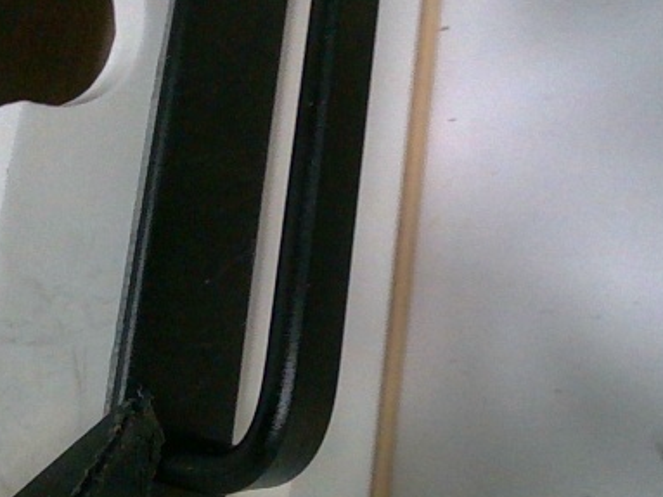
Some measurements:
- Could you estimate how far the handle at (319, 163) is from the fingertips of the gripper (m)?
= 0.041
